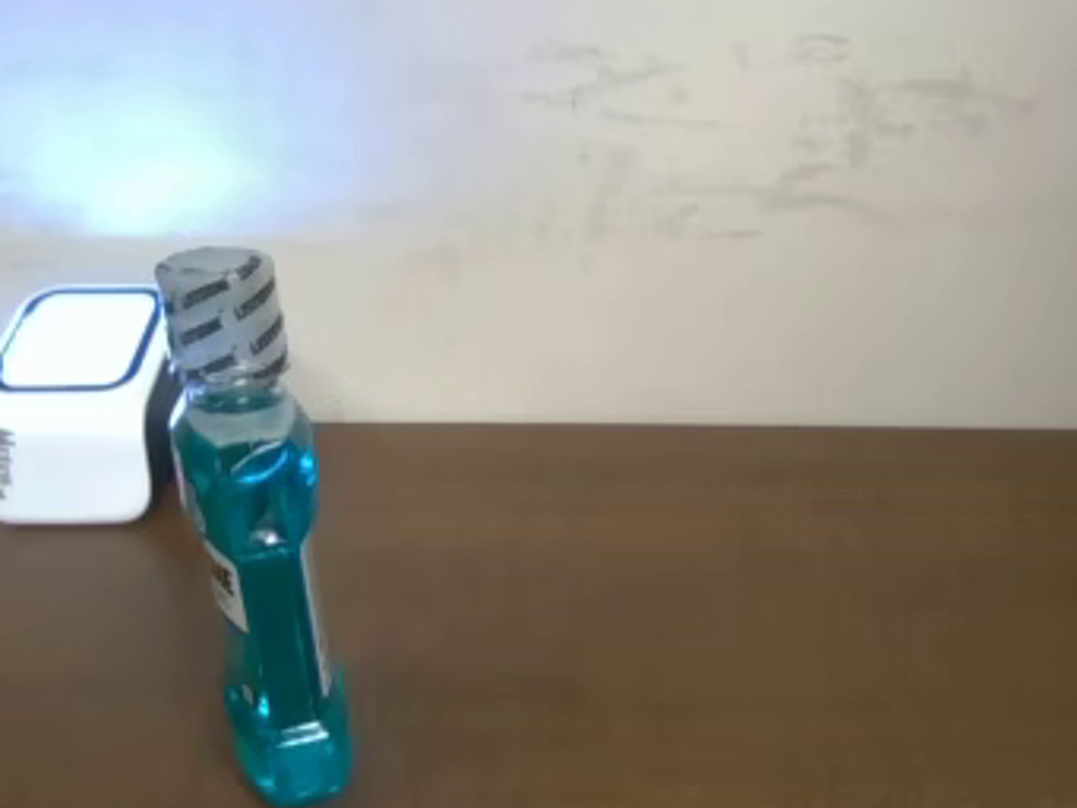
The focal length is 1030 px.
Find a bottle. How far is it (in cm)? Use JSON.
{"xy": [241, 433], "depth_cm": 27.8}
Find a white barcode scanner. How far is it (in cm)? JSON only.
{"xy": [74, 392], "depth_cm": 49.7}
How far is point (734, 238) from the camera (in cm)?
57.6
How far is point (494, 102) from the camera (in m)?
0.54
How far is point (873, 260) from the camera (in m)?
0.58
